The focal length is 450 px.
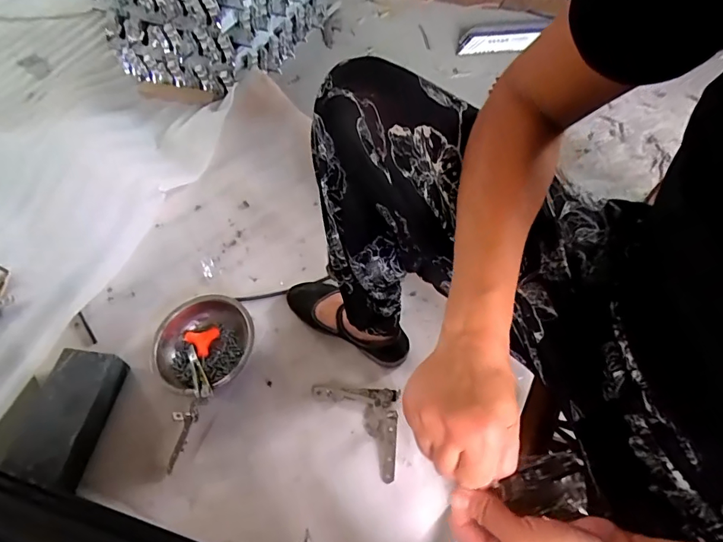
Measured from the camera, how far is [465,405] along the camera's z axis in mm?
331

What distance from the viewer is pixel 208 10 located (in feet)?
3.560

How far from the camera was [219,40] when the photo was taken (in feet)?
3.796

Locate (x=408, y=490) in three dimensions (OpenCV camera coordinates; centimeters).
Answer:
(7.1, 33.5, 69.6)

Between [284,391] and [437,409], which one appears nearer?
[437,409]

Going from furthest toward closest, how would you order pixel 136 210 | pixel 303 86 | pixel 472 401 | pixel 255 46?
pixel 303 86 → pixel 255 46 → pixel 136 210 → pixel 472 401

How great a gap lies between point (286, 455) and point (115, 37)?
1.285 meters

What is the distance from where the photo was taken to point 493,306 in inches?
14.59

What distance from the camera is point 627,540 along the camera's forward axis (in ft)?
1.006

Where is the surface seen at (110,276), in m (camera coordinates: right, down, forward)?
(-0.537, 0.012, 0.958)

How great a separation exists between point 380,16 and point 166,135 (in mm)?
800

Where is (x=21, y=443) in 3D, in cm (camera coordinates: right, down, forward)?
(-51.9, 26.3, 67.8)

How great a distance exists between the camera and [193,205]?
1060mm

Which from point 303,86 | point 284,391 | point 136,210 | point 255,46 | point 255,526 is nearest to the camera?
point 255,526

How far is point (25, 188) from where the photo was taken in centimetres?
100.8

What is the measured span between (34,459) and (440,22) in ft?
5.136

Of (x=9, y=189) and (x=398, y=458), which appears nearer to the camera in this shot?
(x=398, y=458)

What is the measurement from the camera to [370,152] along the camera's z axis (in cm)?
44.8

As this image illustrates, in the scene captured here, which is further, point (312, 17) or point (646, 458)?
point (312, 17)

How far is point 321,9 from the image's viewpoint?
54.80 inches

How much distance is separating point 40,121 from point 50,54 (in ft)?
1.677

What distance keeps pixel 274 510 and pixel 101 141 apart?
36.09 inches

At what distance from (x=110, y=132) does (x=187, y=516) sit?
90.2 cm
